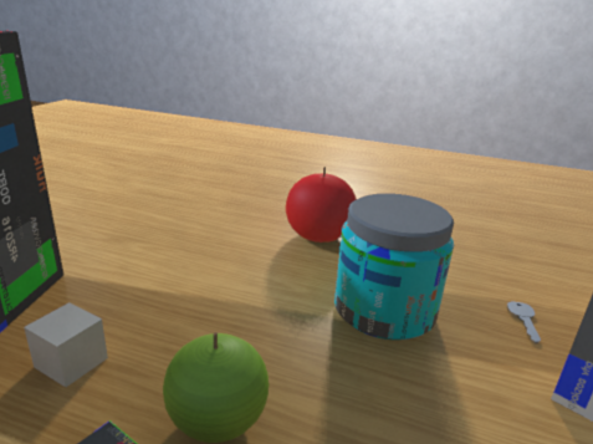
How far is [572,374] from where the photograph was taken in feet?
1.006

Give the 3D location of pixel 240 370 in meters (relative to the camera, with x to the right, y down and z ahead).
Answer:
(-0.031, 0.082, 0.257)

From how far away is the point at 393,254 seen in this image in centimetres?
33.6

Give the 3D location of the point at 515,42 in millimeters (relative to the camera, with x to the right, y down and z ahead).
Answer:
(1094, -893, 2383)

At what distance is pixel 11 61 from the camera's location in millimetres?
337

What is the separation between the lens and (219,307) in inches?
15.60

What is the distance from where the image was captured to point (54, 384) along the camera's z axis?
12.11 inches

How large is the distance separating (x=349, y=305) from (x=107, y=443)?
0.667 ft

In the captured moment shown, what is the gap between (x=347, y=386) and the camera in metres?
0.322

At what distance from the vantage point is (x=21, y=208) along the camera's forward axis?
36.2 cm

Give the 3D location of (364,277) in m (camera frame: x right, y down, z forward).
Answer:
(0.051, 0.042, 0.351)

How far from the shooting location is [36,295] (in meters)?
0.390

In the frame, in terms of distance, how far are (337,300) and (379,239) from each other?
0.257 ft

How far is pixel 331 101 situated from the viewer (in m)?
2.870
